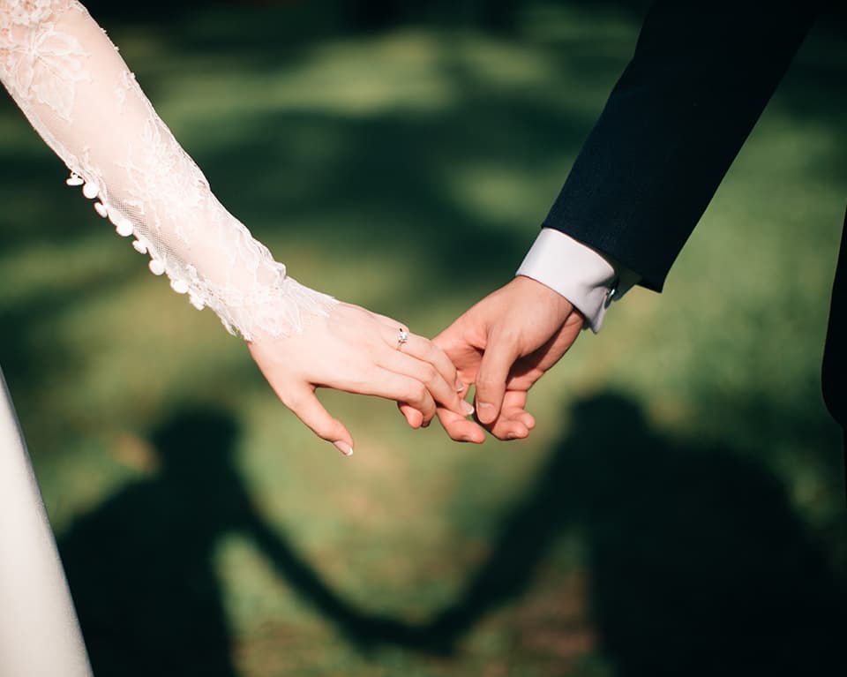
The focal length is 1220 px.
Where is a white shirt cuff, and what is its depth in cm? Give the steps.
Position in the image: (577, 274)
Endpoints: (530, 247), (618, 298)
Apparent span = √((618 − 530)² + (298 − 247)²) = 102 px
Physical span ≈ 7.8 cm
Depth = focal length × physical span / apparent span = 1220 × 7.8 / 102 = 93.3 cm
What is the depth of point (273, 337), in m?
0.876
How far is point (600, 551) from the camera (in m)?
1.181
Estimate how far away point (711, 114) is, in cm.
87.6
